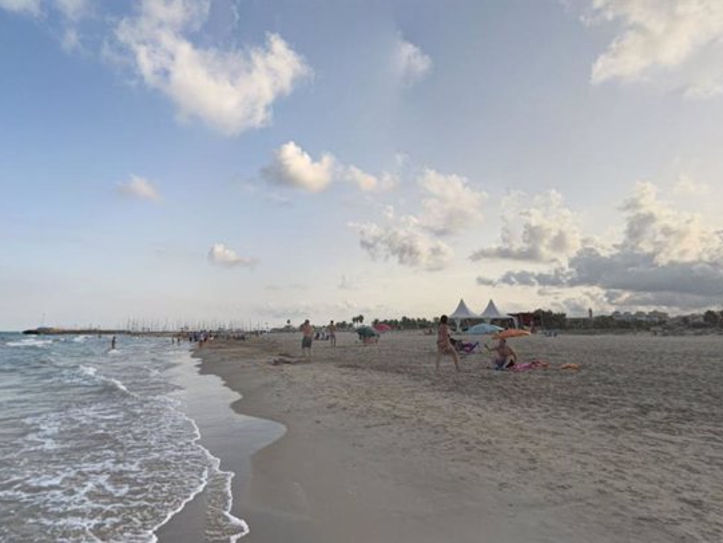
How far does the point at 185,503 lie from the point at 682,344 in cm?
3796

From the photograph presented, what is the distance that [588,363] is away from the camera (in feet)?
65.0

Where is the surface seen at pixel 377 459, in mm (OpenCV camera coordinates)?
(219, 2778, 6860)

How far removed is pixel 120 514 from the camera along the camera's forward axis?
5203mm

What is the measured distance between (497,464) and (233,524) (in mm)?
3525

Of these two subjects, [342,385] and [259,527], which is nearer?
[259,527]

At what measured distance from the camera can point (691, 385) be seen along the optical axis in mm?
13120

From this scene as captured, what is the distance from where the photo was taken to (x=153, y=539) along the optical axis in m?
4.50

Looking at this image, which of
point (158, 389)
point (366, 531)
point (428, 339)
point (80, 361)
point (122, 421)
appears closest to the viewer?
point (366, 531)

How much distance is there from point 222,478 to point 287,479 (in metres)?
1.01

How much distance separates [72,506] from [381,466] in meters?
3.99

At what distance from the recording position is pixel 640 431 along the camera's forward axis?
8.05 m

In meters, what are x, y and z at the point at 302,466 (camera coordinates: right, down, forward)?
(-0.89, 2.90, 6.83)

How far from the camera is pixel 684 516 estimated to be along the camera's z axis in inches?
185

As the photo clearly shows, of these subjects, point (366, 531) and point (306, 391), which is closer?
point (366, 531)

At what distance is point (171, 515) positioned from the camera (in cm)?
511

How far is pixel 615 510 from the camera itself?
16.0 feet

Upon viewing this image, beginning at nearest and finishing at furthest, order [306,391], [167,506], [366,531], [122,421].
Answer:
[366,531], [167,506], [122,421], [306,391]

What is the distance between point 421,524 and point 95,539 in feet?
11.0

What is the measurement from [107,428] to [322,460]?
235 inches

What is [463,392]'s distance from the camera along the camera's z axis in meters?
12.5

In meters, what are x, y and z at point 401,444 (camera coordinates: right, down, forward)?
(0.63, 2.80, 7.53)

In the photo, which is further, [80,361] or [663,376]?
[80,361]
